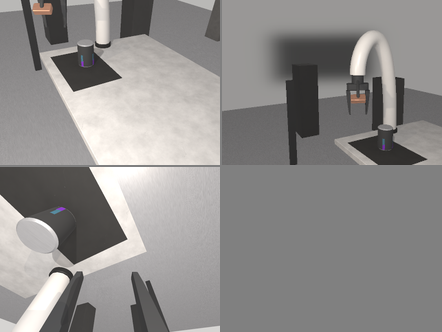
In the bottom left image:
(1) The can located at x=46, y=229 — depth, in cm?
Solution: 16.3 cm
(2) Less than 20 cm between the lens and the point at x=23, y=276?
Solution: no
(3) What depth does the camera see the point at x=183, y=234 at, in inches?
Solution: 47.5 in
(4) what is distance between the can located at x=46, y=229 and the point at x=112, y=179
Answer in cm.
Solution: 17.6 cm
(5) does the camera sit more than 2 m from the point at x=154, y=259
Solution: no
